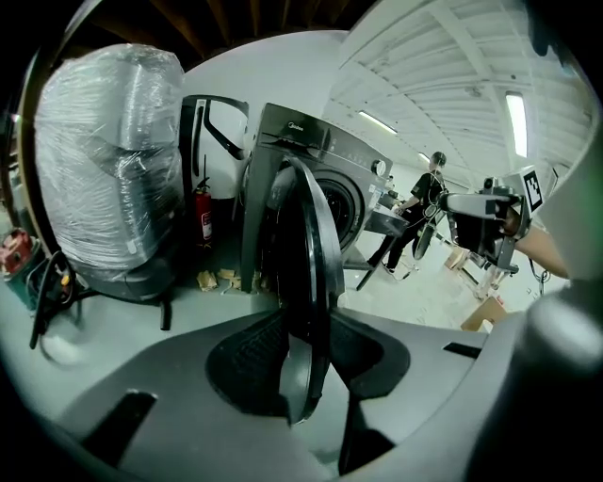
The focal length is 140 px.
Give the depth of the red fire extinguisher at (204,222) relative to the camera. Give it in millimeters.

767 mm

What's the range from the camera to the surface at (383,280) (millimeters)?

1671 mm

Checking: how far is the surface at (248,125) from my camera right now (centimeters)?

110.4 cm

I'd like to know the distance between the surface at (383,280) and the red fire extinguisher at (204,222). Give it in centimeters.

198.6 cm

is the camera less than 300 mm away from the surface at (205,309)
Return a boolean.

false

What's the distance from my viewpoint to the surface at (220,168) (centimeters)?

93.7 cm

